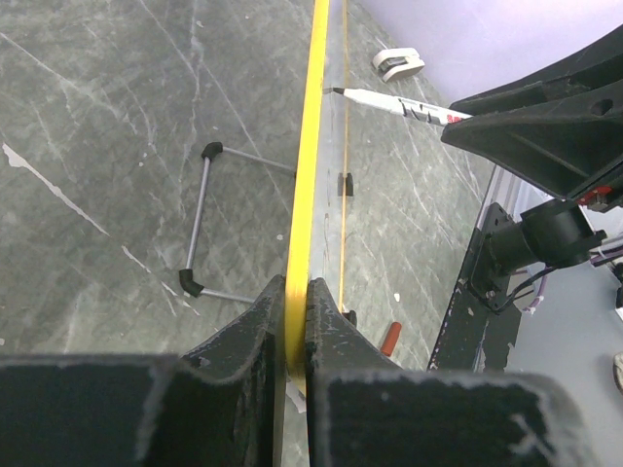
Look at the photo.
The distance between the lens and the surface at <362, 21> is 68.6 cm.
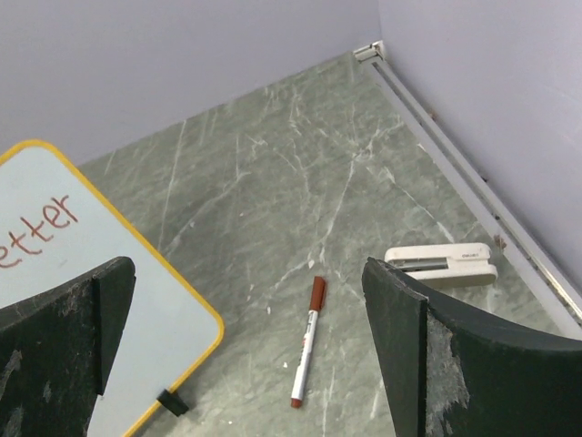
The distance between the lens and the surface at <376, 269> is 13.2 cm.
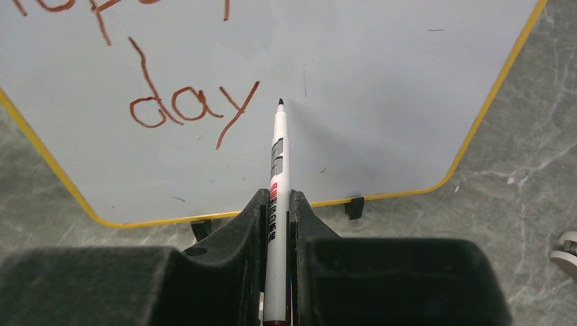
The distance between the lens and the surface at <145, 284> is 3.3 cm.
